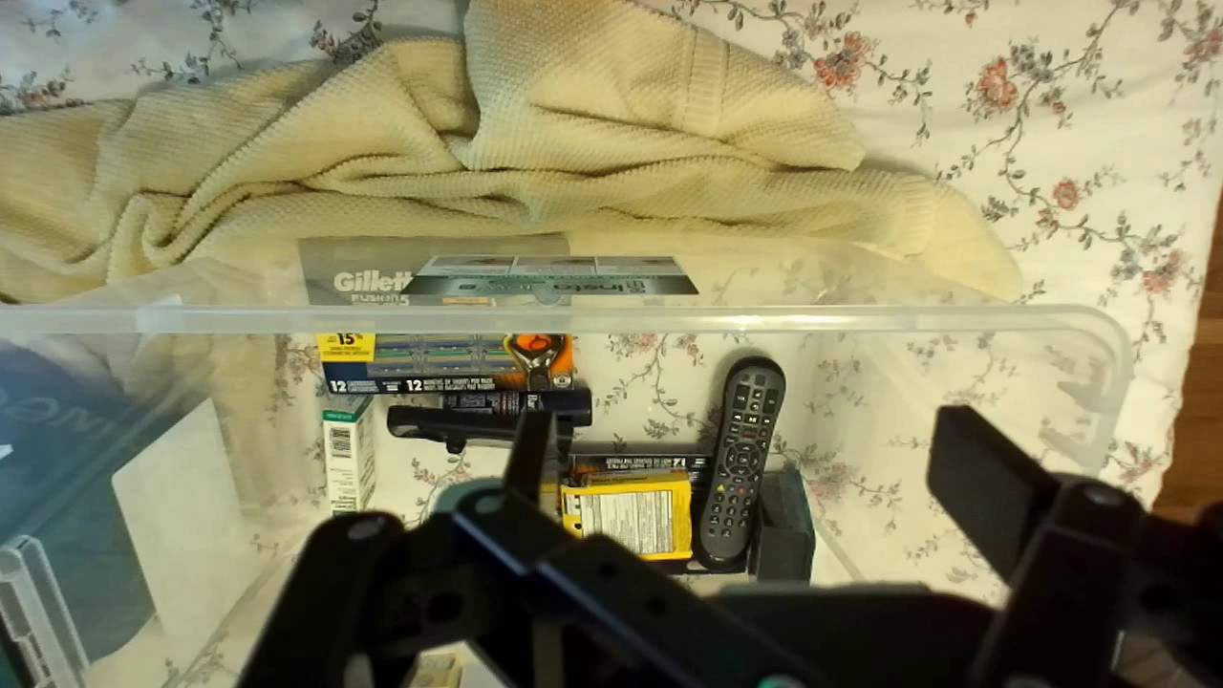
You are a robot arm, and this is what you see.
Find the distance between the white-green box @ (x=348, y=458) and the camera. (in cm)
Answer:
58.0 cm
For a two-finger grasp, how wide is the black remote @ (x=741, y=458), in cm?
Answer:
4.2 cm
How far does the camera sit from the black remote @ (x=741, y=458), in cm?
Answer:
58.3 cm
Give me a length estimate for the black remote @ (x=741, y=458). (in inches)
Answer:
7.5 in
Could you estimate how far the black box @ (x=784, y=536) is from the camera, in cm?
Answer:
55.9 cm
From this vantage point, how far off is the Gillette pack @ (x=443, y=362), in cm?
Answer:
56.6 cm
